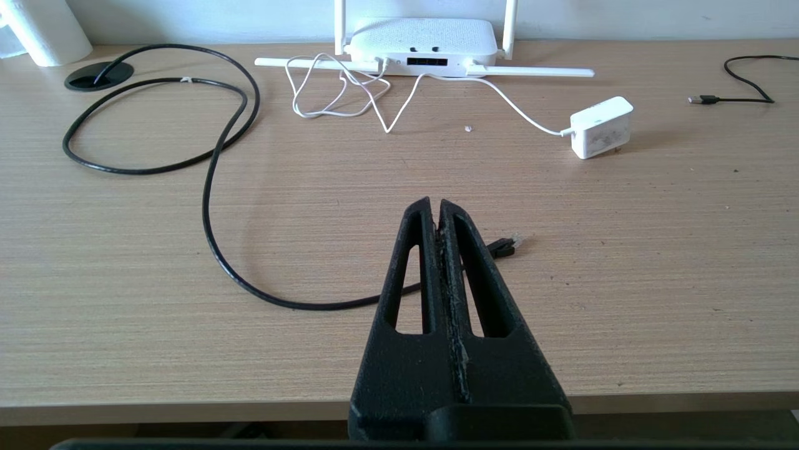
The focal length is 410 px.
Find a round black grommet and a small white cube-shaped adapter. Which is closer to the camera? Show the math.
Round black grommet: pixel (78, 82), depth ≈ 57.1 cm
Small white cube-shaped adapter: pixel (600, 122), depth ≈ 42.4 cm
Comparison: 42.4 < 57.1
Closer: small white cube-shaped adapter
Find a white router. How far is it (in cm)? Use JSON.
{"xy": [445, 47], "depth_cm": 56.1}
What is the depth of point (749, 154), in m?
0.455
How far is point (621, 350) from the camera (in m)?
0.305
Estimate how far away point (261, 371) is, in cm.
29.6
